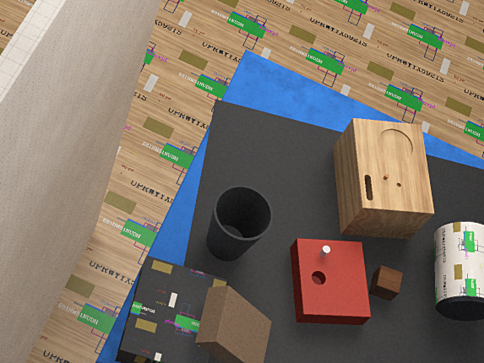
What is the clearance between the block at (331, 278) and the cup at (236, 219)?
2.1 inches
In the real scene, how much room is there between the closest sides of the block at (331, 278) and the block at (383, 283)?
0.5 inches
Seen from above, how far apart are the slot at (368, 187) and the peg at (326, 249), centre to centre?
3.4 inches
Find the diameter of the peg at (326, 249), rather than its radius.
0.4 inches
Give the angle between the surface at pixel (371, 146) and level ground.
0 deg
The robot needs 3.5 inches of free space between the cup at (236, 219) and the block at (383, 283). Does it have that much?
yep
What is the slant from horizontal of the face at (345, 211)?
90 deg
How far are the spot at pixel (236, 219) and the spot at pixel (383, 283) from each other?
7.8 inches
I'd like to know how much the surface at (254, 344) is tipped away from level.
42 deg
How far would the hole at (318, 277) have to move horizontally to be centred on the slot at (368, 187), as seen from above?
4.7 inches
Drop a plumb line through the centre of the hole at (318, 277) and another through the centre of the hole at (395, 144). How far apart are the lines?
7.8 inches
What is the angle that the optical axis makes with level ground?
59 deg
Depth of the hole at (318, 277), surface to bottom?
0.7 inches
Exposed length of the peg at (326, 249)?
0.6 inches
